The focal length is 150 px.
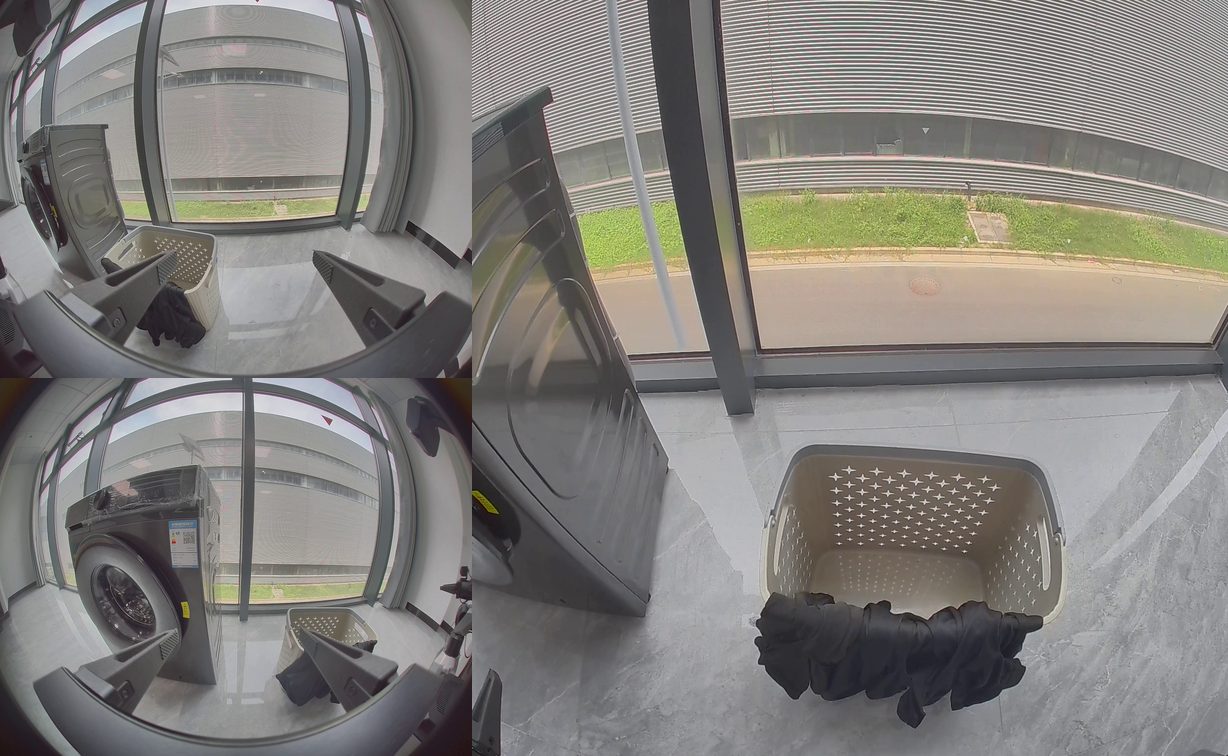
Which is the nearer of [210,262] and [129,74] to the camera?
[210,262]

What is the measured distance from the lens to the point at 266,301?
1.904 feet

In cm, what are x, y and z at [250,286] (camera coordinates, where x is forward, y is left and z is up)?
(66.8, -6.8, -50.2)

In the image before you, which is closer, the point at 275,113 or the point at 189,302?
the point at 189,302

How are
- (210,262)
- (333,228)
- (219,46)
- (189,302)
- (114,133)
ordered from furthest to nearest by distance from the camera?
(333,228)
(114,133)
(219,46)
(210,262)
(189,302)

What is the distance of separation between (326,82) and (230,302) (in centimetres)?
147.3

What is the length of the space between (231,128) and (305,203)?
823mm

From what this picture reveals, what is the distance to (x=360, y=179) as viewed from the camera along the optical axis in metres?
0.855

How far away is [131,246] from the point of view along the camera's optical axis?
1.750 feet

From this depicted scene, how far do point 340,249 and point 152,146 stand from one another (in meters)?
1.468

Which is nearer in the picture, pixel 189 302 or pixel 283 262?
pixel 189 302

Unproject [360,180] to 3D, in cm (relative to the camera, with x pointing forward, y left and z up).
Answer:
(85.6, -91.2, 4.8)

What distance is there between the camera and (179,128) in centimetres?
89.8

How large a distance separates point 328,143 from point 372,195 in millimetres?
547

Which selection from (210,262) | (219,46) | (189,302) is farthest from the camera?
(219,46)

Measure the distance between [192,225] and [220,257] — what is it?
0.379 metres

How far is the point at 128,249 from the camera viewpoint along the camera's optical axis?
1.688 ft

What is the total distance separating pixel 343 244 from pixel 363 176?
0.520 meters

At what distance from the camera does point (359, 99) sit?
2.303 feet

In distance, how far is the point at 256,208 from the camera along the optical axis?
1.114 m

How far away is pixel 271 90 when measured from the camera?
31.78 inches

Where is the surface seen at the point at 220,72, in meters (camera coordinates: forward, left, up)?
(0.764, 0.109, 0.747)

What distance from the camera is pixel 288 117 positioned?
34.40 inches
